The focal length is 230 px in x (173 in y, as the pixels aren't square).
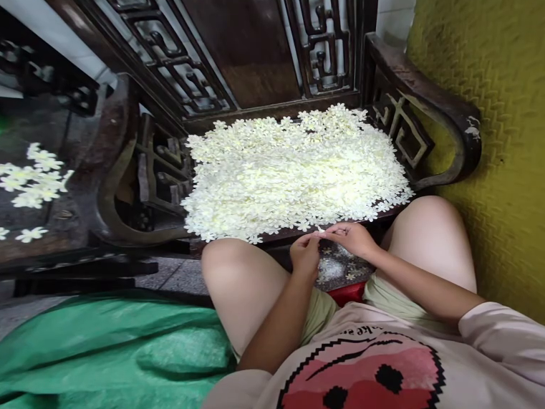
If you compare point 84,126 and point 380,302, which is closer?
point 380,302

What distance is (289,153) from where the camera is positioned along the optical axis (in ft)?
1.83

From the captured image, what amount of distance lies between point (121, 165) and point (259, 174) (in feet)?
0.73

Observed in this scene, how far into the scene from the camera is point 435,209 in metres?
0.36

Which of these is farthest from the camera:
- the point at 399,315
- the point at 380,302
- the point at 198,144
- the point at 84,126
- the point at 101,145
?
the point at 198,144

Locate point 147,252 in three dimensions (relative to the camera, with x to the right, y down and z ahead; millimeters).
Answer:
(-403, 220, 898)

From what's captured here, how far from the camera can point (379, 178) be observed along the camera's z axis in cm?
52.1

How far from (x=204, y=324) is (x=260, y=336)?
0.27 metres

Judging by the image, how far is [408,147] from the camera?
0.49m

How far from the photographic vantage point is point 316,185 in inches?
19.02

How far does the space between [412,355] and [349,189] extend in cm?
40.7

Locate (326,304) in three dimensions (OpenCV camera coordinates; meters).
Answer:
(0.100, 0.249, 0.401)

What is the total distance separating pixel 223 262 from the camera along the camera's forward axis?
0.42 m

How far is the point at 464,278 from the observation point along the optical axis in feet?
1.03

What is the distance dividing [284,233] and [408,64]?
55.6 centimetres

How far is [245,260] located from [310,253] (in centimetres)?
11.6

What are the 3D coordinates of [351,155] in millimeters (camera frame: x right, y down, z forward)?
(182, -155, 509)

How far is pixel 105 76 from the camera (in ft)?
2.28

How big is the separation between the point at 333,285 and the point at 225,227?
0.50 meters

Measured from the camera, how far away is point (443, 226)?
348 millimetres

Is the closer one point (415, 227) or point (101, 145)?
point (415, 227)

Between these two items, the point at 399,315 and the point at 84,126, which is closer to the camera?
the point at 399,315

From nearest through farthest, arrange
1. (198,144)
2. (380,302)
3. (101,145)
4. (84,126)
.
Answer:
1. (380,302)
2. (101,145)
3. (84,126)
4. (198,144)
